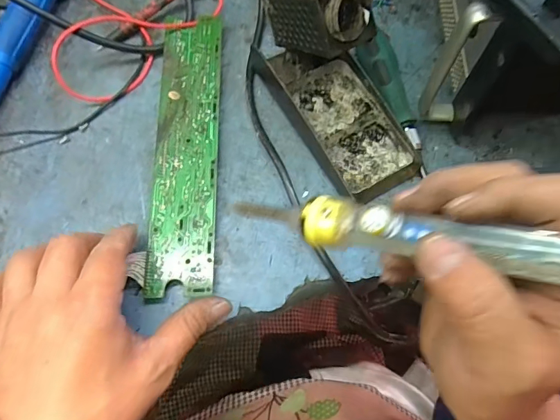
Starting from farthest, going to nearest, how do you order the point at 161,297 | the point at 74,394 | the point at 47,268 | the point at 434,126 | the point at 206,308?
1. the point at 434,126
2. the point at 161,297
3. the point at 206,308
4. the point at 47,268
5. the point at 74,394

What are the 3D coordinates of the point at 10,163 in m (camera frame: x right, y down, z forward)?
(-0.220, -0.038, 0.368)

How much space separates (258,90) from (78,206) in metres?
0.178

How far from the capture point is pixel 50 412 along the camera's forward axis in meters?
0.231

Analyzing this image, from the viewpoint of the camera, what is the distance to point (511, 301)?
0.532ft

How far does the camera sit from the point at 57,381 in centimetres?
23.4

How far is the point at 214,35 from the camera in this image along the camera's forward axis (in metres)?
0.393

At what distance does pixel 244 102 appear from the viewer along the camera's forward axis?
38.5cm

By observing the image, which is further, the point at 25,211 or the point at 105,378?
the point at 25,211

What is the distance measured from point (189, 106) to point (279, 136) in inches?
3.13

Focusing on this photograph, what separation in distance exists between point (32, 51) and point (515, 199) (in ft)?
1.354

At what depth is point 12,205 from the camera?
356 millimetres

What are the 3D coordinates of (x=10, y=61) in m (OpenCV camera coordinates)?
(-0.229, -0.127, 0.384)

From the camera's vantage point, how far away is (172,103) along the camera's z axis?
0.372 meters

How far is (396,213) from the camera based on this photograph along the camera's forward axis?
195 mm

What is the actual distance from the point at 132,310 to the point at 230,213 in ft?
0.333

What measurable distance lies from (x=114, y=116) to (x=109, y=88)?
3.2 centimetres

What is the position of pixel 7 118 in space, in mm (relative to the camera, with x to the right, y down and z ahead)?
(-231, -77, 383)

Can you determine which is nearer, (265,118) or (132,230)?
(132,230)

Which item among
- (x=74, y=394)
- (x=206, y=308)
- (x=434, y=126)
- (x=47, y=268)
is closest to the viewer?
(x=74, y=394)

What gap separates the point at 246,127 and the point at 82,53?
172 millimetres

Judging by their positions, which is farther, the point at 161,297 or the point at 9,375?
the point at 161,297

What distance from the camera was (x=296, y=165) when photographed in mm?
364
